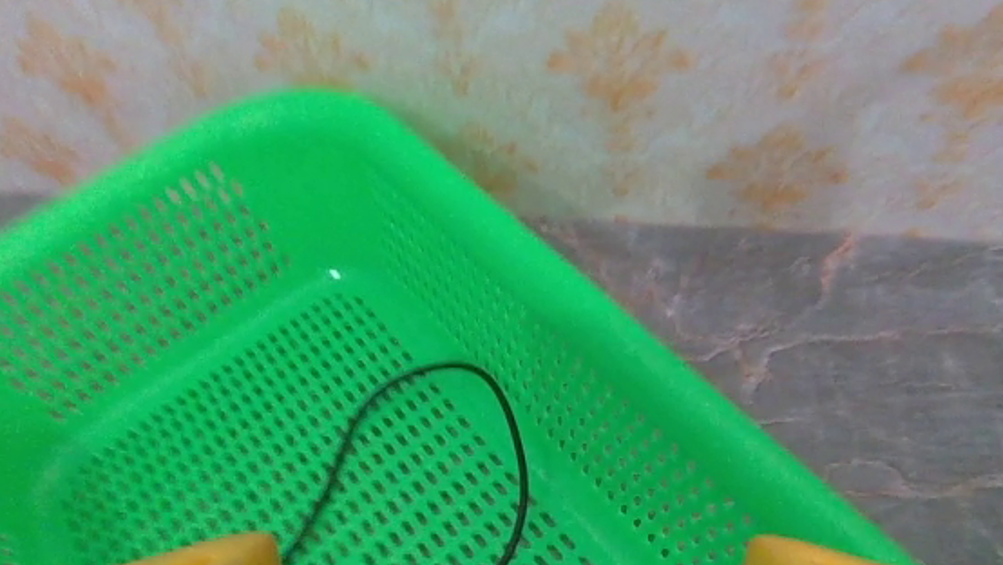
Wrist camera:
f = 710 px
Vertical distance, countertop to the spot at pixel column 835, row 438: 0.0 centimetres
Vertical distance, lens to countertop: 29.2 centimetres
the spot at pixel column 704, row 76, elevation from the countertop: 9.0 centimetres
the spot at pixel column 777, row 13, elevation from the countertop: 12.0 centimetres
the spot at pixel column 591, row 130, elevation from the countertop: 5.9 centimetres
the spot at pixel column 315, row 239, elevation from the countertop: 3.1 centimetres
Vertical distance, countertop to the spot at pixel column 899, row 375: 0.0 centimetres
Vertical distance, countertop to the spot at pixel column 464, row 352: 1.9 centimetres
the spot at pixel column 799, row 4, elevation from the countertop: 12.3 centimetres
